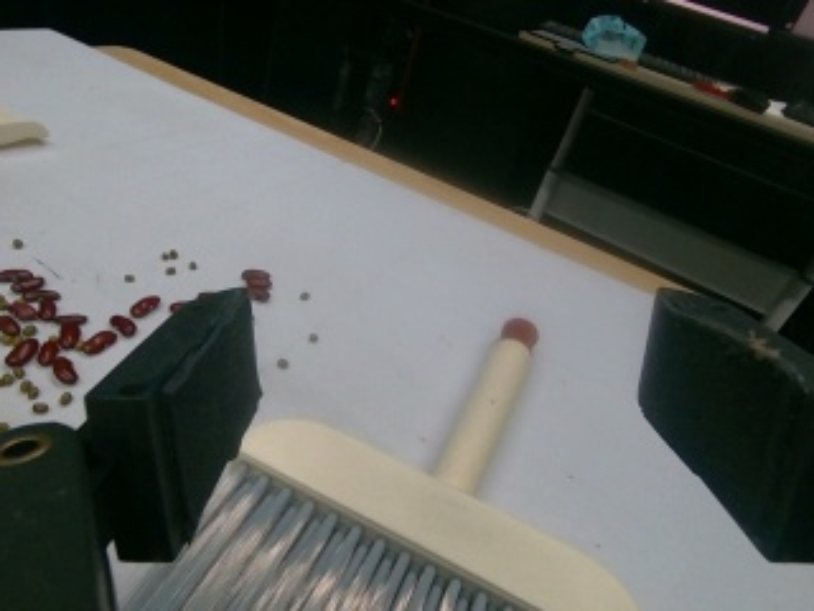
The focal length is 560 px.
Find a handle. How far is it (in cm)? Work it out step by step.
Pixel: (487, 408)
Endpoints: (472, 395), (509, 412)
Apparent size = √((509 - 472)² + (412 - 395)²) = 41 px
Real size ≈ 2.1 cm
Distance from the camera = focal length · real size / apparent size = 560 · 2.1 / 41 = 28.7 cm
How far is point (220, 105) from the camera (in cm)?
55.5
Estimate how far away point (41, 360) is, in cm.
23.8
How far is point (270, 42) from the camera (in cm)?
141.5
